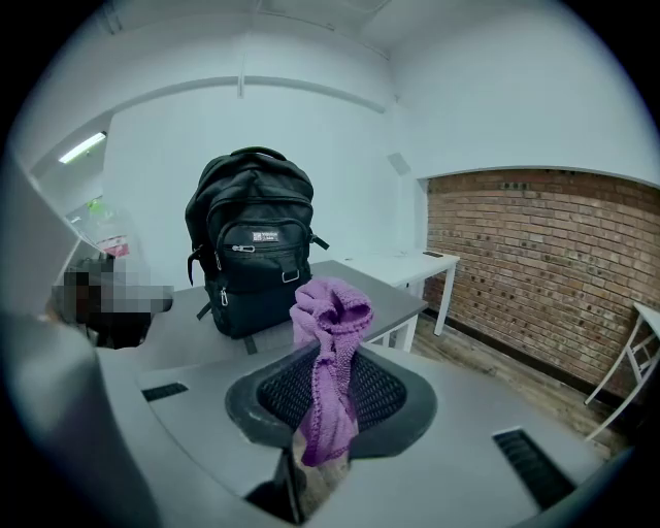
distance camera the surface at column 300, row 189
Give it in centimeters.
35.9
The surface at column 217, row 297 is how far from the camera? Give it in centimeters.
35.4
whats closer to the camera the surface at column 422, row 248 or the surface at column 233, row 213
surface at column 233, row 213
